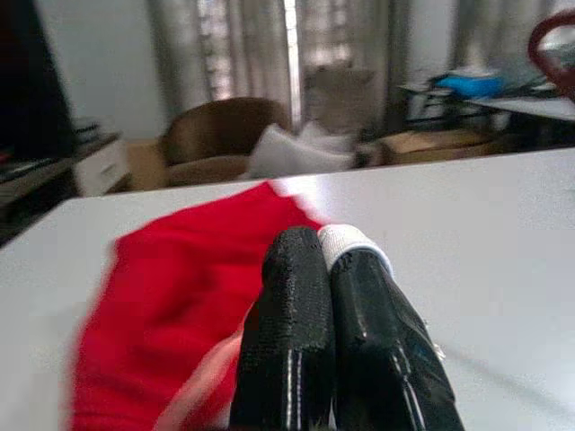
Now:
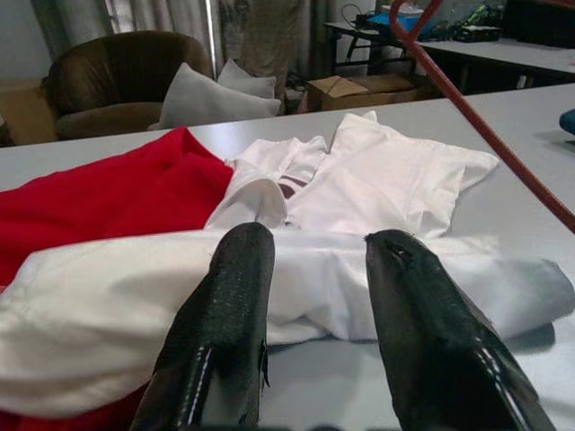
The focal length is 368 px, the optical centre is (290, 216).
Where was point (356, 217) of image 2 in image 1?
hidden
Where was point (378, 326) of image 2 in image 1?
on the gripper
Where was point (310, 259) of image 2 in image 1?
hidden
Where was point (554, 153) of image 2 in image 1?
out of view
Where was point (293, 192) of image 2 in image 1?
hidden
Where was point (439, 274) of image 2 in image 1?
on the gripper
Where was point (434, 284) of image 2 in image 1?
on the gripper
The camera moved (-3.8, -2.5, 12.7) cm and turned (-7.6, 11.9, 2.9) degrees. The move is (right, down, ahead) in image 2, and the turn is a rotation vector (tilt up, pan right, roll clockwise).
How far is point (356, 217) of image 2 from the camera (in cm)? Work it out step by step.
Match in image 1: hidden, so can't triangulate
Depth by eye ≈ 30.6 cm
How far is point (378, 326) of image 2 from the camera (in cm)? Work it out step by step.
Match in image 1: it moves with the camera, so can't triangulate
Depth by eye ≈ 8.9 cm
